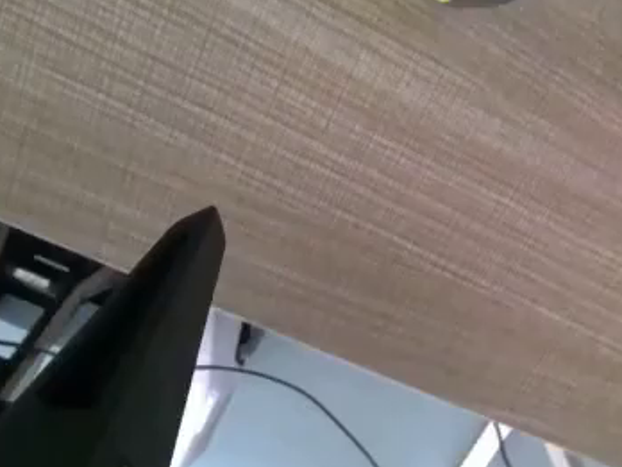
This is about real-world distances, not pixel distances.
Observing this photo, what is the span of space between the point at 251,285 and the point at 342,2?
11.7 centimetres

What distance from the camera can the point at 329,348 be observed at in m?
0.259

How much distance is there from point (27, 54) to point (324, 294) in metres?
0.139

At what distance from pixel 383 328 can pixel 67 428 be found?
190 millimetres

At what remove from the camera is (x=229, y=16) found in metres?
0.213

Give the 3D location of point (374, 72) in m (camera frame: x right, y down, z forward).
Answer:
(0.024, -0.059, 0.214)

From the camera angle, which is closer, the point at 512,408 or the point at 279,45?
the point at 279,45

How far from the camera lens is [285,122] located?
0.225 meters

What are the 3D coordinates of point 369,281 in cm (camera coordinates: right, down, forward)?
(2.5, 2.0, 24.6)

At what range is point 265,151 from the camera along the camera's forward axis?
0.230 metres

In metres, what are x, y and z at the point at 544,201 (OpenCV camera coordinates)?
(0.094, -0.013, 0.226)

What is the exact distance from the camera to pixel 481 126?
0.217 m

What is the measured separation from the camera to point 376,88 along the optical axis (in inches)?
8.52

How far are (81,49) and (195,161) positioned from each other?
0.176 feet

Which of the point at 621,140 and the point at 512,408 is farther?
the point at 512,408

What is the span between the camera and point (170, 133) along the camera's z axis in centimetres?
23.1

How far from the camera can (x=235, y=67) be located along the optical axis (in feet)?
0.720

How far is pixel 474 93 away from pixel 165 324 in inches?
6.25

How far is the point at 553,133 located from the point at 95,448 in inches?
7.73

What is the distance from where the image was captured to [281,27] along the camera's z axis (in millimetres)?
213

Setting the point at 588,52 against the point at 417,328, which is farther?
the point at 417,328
